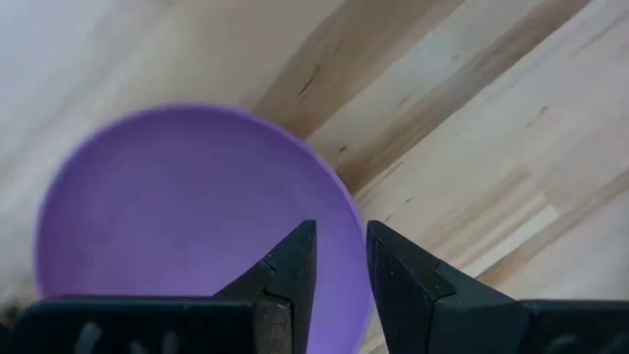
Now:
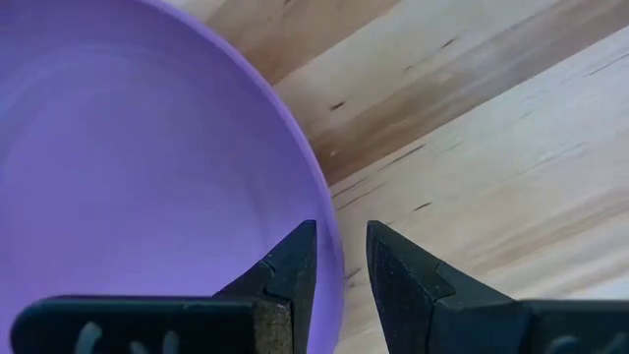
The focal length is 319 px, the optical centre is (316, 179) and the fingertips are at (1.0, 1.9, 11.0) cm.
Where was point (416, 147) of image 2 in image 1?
[405, 158]
